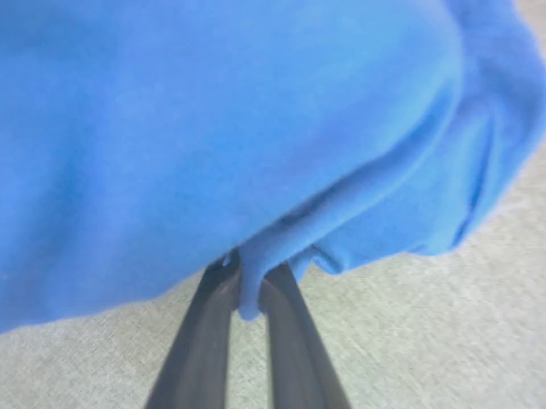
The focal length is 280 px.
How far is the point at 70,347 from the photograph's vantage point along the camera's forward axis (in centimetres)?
10.4

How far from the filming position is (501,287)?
4.90 inches

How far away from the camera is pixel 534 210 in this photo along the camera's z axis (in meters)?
0.128

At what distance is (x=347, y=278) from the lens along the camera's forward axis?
0.376 ft

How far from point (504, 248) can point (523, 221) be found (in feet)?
0.047

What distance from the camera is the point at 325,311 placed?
114mm

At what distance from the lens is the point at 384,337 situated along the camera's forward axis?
0.117 m

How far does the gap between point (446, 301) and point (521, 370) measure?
0.048m

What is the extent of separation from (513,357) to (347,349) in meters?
0.072

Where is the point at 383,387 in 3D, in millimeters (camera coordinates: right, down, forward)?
(44, 74, 117)

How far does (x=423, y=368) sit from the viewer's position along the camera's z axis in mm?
120

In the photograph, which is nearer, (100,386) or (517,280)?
(100,386)

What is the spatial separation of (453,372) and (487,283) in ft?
0.128

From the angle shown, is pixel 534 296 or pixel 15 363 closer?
pixel 15 363

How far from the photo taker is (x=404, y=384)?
119 mm

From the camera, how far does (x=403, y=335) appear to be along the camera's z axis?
0.118m

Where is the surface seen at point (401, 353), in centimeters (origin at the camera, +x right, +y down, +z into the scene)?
(5.1, 6.0, 11.8)

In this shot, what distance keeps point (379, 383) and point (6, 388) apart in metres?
0.152

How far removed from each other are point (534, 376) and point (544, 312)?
0.028 metres

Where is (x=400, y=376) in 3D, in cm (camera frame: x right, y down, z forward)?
(5.1, 6.9, 11.8)

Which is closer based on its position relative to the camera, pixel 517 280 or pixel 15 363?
pixel 15 363
